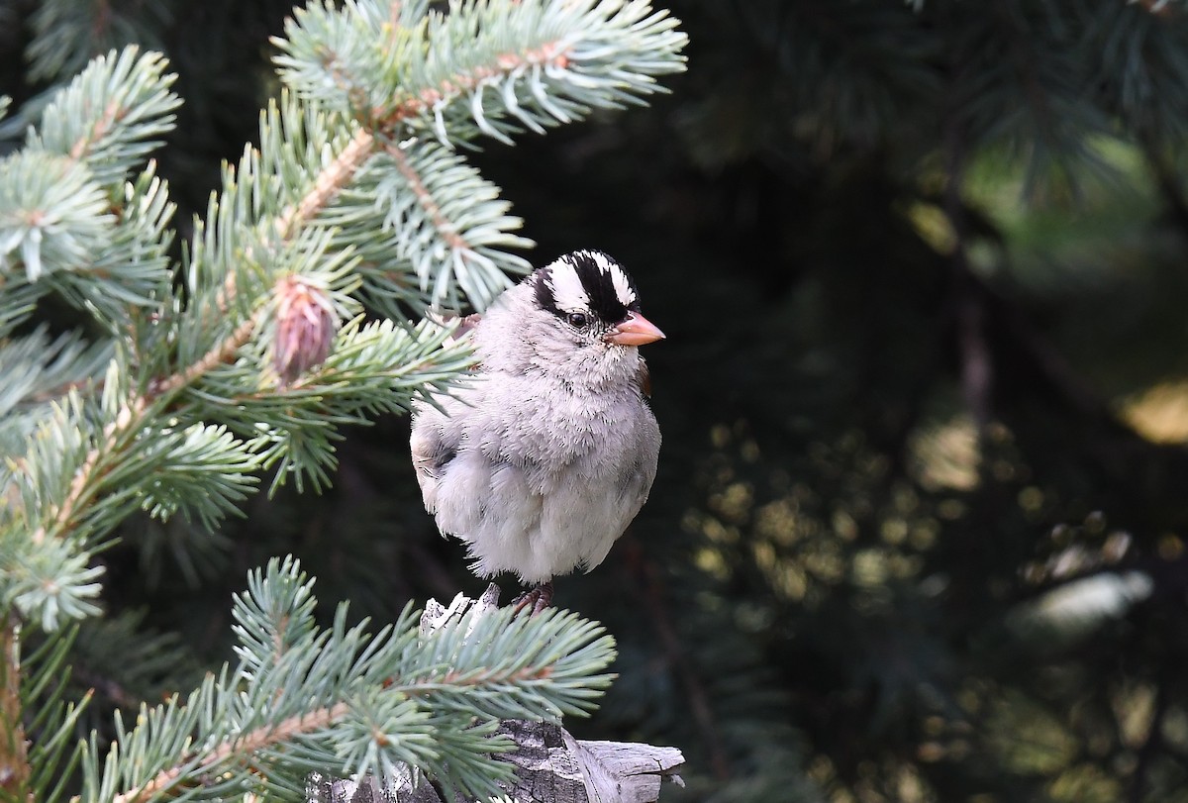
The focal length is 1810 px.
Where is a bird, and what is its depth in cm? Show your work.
Location: (545, 428)
Opposite edges: (513, 606), (592, 250)
Size in the image = √((592 − 513)² + (606 − 250)²) = 365 px
Physical size ≈ 10.5 cm
Distance from the camera = focal length × physical size / size in the image = 1810 × 10.5 / 365 = 52.1 cm
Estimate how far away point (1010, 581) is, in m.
0.712
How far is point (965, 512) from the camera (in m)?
0.723
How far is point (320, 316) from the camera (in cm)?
35.5
